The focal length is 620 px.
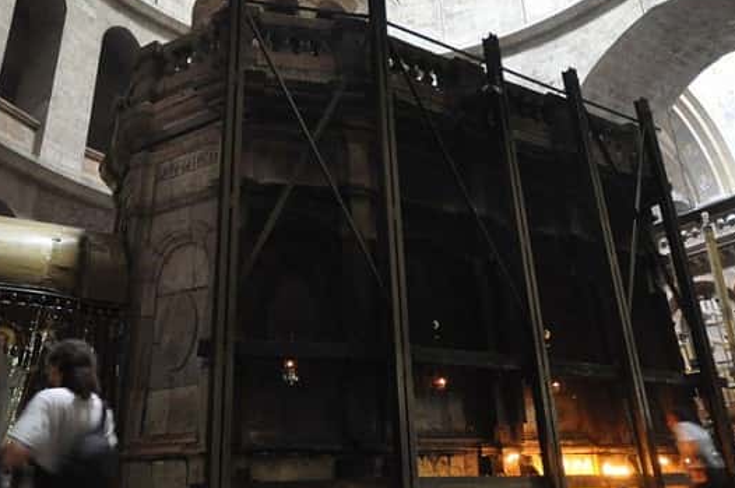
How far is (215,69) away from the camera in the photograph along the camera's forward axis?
24.2 feet

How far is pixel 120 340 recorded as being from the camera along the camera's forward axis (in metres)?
7.14

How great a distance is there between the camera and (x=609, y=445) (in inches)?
341

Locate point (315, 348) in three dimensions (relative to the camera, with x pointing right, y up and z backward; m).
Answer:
(-0.52, -1.00, -6.03)

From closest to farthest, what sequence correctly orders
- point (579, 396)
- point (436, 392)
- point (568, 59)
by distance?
1. point (436, 392)
2. point (579, 396)
3. point (568, 59)

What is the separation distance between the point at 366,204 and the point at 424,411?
251 cm

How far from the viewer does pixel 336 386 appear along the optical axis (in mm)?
7076

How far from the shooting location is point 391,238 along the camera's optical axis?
21.8 ft

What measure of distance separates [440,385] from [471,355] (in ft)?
3.14

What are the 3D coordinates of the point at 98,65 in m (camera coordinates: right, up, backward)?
(-7.93, 5.28, -17.60)

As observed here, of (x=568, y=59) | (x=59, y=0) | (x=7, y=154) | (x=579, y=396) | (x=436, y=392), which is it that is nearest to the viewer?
(x=436, y=392)

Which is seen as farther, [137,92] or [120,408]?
[137,92]

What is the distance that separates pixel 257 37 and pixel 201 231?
7.68 feet

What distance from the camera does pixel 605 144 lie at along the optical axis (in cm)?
1015

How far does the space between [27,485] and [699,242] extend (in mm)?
20850

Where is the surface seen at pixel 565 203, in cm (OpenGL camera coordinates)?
(293, 63, -936)

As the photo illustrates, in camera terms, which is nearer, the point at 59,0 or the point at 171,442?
the point at 171,442

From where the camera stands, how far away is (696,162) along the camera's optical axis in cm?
2611

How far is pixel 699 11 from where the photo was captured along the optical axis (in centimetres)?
1715

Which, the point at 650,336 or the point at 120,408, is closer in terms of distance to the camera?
the point at 120,408

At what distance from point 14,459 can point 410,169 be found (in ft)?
20.7

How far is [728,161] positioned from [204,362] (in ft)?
84.1

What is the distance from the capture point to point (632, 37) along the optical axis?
1819 cm
